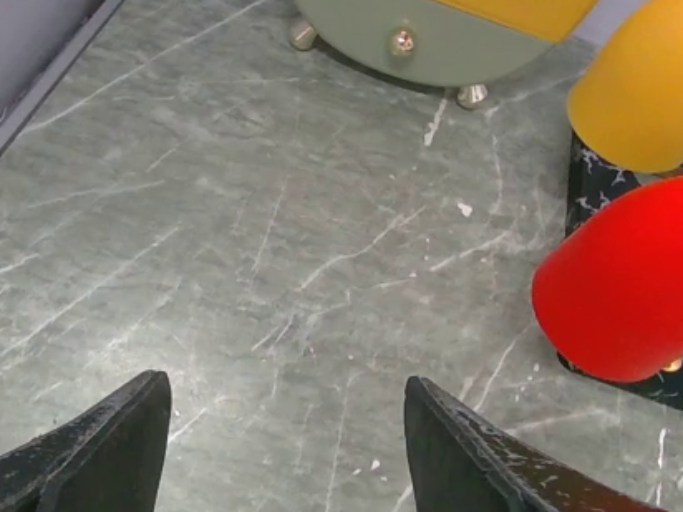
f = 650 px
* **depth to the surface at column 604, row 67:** 40.5 cm
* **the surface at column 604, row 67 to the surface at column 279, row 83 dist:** 24.7 cm
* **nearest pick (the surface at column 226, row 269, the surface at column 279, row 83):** The surface at column 226, row 269
